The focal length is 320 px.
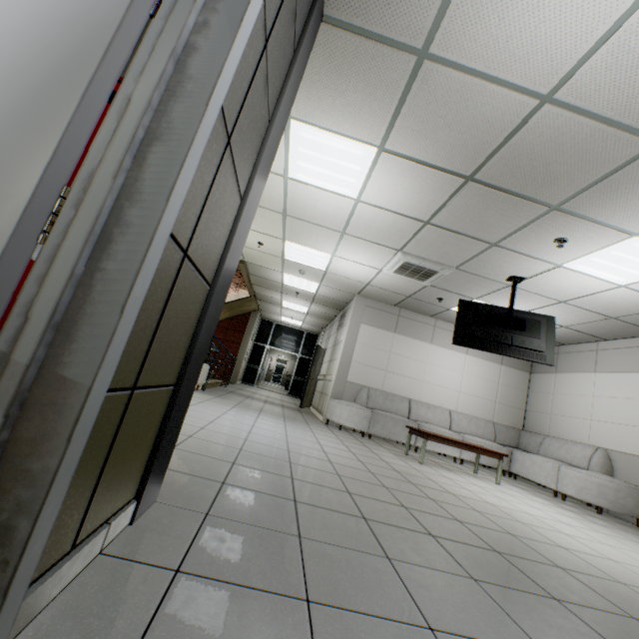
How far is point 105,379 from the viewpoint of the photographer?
2.73ft

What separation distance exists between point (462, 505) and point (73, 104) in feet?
13.6

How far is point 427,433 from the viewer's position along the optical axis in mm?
5488

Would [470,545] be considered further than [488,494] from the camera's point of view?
No

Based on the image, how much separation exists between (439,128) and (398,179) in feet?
2.68

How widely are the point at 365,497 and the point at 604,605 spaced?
5.04 ft

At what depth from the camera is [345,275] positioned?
23.3 ft

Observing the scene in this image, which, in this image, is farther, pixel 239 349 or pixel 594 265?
pixel 239 349

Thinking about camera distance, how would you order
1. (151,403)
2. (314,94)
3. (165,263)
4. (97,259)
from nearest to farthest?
(97,259), (165,263), (151,403), (314,94)

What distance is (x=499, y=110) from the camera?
2.60m

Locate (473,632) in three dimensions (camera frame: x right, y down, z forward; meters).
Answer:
(0.63, 1.27, 1.30)

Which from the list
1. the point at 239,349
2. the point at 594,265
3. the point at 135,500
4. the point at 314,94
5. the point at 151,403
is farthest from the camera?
the point at 239,349

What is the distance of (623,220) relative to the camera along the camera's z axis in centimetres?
338

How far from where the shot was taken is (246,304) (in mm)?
12211

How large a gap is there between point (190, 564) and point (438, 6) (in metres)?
3.32

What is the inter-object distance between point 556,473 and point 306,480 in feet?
19.0

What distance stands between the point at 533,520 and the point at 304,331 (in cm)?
1295

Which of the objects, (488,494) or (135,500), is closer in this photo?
(135,500)

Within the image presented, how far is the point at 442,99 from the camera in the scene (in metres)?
2.64

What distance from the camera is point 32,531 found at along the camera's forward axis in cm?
72

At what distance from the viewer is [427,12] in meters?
2.10

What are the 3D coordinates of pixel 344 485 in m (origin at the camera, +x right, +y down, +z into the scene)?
(0.23, 1.50, 2.88)

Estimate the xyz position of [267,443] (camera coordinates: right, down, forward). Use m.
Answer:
(-0.61, 1.44, 3.70)
